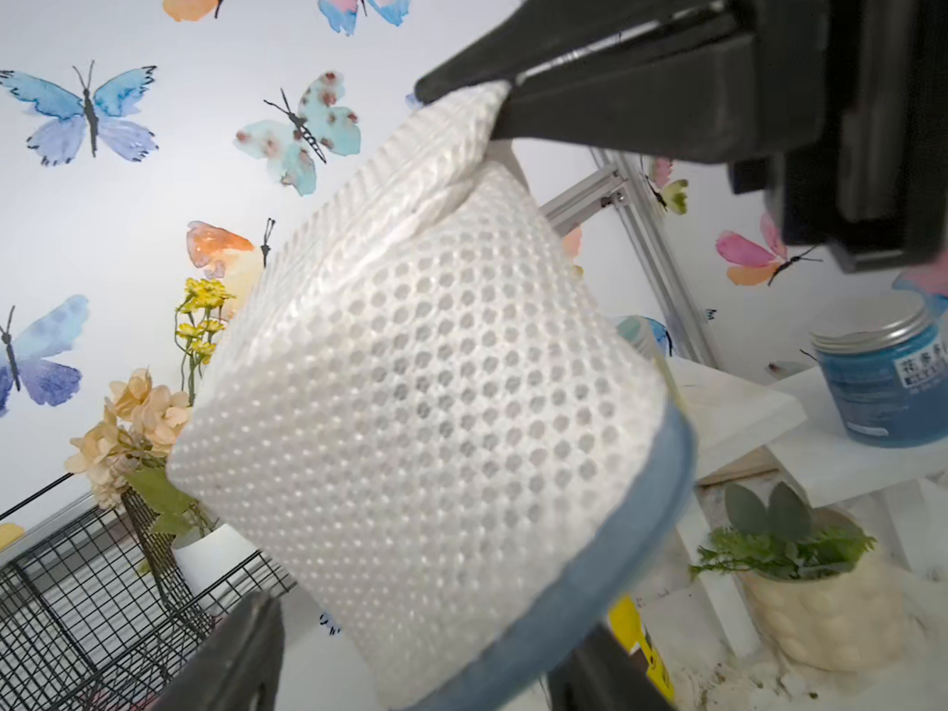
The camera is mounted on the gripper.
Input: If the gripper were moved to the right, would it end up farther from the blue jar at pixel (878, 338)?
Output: No
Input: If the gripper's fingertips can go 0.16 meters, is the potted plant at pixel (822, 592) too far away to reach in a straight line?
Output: Yes
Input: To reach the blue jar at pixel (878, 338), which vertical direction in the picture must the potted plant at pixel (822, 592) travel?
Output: up
